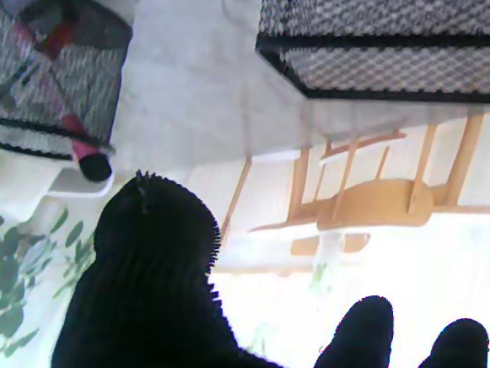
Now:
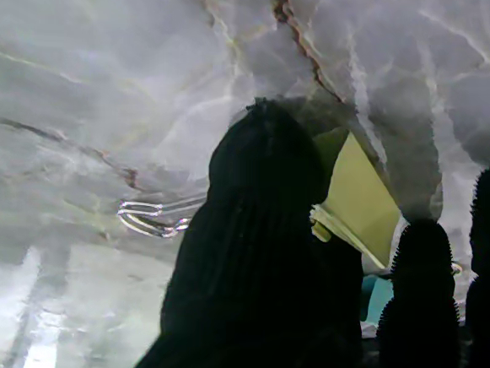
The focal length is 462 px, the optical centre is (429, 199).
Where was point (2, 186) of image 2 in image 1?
out of view
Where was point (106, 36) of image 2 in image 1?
out of view
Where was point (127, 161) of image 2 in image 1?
out of view
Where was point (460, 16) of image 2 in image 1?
out of view
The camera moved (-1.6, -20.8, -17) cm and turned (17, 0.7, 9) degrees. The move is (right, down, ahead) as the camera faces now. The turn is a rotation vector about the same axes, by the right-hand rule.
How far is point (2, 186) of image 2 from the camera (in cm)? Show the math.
Match in image 1: out of view, so can't triangulate
Depth ≈ 12.6 cm
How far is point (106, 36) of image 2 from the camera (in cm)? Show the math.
Match in image 1: out of view, so can't triangulate
Depth ≈ 8.7 cm
